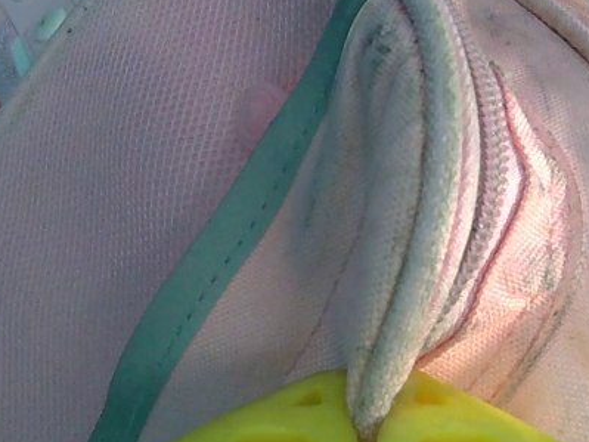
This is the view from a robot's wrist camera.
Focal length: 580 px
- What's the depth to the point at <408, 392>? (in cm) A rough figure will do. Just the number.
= 8
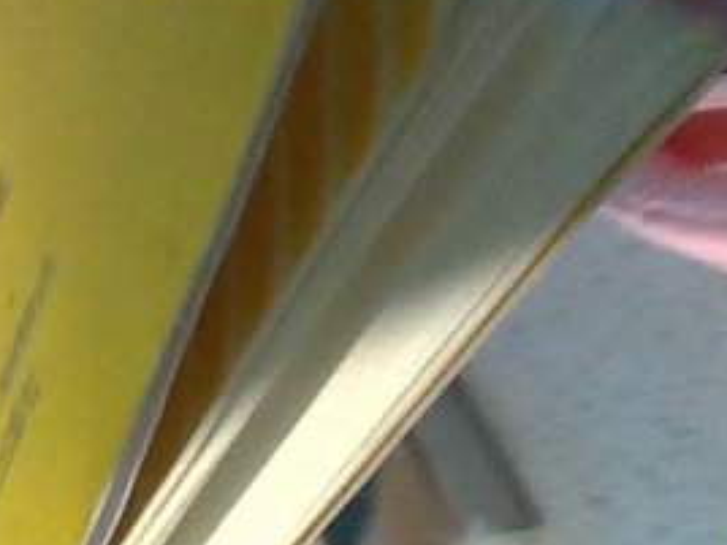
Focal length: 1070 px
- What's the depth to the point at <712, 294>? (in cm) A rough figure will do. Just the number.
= 28
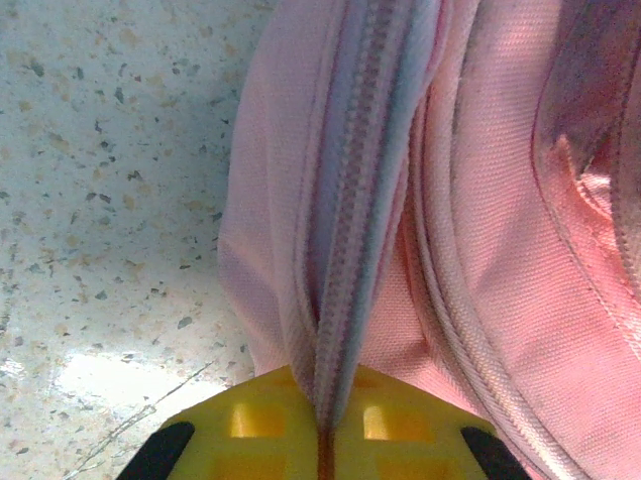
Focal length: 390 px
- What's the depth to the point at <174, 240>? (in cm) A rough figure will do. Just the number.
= 11
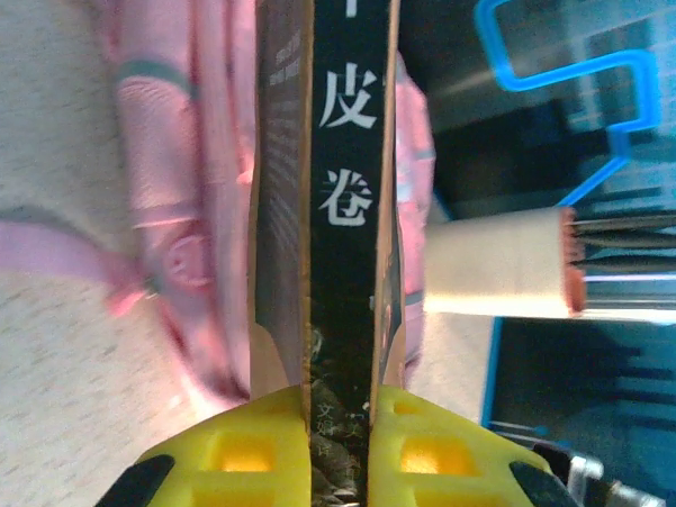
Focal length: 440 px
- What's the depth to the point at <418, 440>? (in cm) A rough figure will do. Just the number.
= 7
